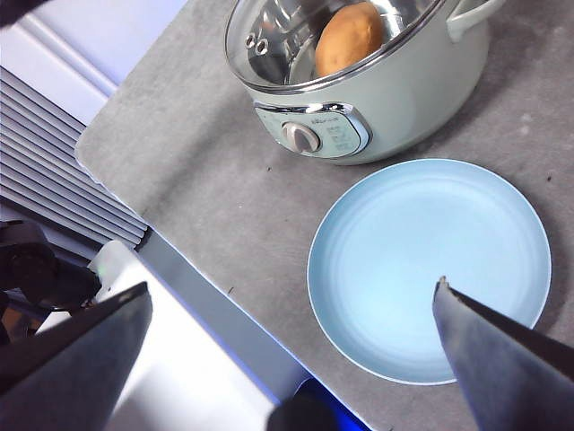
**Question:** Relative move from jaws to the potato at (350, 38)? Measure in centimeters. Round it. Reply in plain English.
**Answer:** It's 5 centimetres to the right, 9 centimetres up and 31 centimetres forward.

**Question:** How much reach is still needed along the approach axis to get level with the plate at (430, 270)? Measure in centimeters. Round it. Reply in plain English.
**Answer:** Approx. 20 centimetres.

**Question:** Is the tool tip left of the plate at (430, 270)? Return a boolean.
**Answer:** true

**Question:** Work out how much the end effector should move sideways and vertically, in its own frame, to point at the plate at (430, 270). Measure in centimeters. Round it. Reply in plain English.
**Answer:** The sideways and vertical offset from the gripper's axis to the plate at (430, 270) is 12 centimetres to the right and 10 centimetres down.

